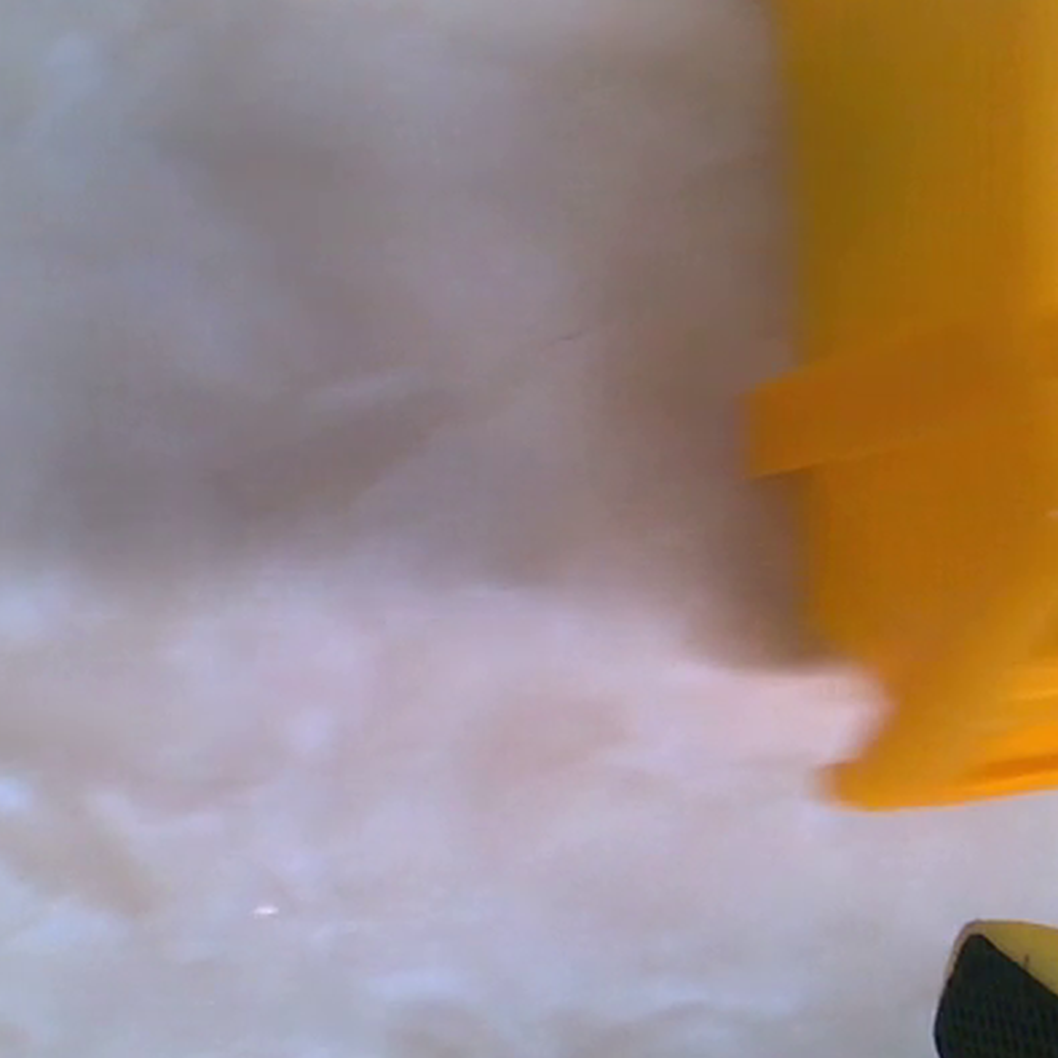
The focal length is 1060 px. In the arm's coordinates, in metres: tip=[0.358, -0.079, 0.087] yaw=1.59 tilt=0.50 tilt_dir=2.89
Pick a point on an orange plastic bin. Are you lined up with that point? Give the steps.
Orange plastic bin: pixel (938, 336)
Where the gripper would land: (350, 811)
Error right in the image: about 0.060 m
Error up in the image: about 0.063 m
Image right, in the arm's axes = (cos(yaw), sin(yaw)) = (cos(1.59), sin(1.59)) = (-0.019, 1.000)
Image up, in the arm's axes = (-sin(yaw), cos(yaw)) = (-1.000, -0.019)
Move = error right * image right + error up * image up = 0.060 * (-0.019, 1.000) + 0.063 * (-1.000, -0.019) = (-0.064, 0.059) m
Goal = tip + move = (0.358, -0.079) + (-0.064, 0.059) = (0.294, -0.020) m
Distance to move = sqrt((-0.064)^2 + 0.059^2) = 0.087 m
Lined up (within 0.02 m)? 0.087 >= 0.02, so no
